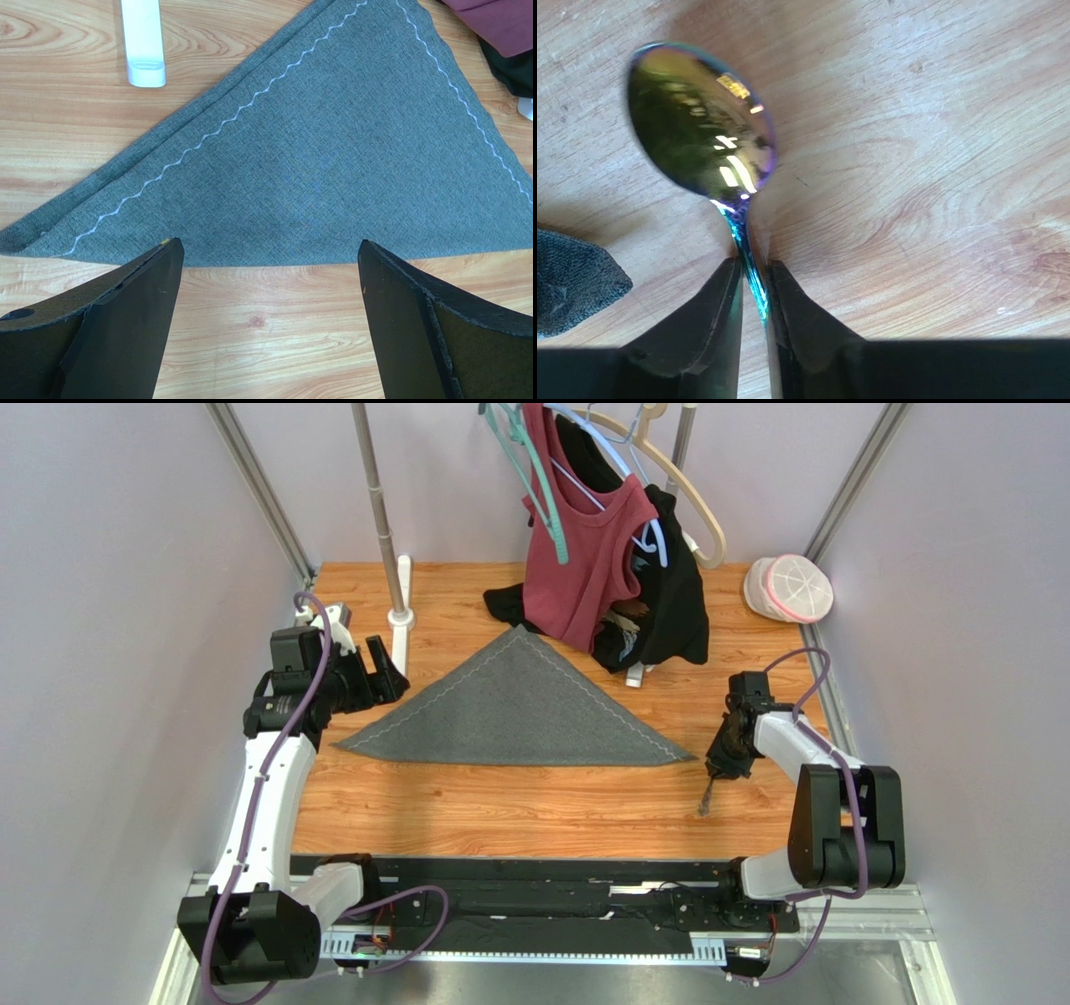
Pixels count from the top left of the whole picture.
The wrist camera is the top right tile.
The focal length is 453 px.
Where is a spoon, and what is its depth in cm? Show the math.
Position in the image: (702, 121)
Edge pixels: (692, 192), (774, 134)
Size in the image = √((774 - 692)² + (192 - 134)²) = 100 px
Physical size ≈ 2.7 cm
Distance = focal length × physical size / size in the image = 453 × 2.7 / 100 = 12.2 cm
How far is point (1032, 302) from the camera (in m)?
0.152
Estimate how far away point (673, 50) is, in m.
0.109
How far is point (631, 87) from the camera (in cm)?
11.3
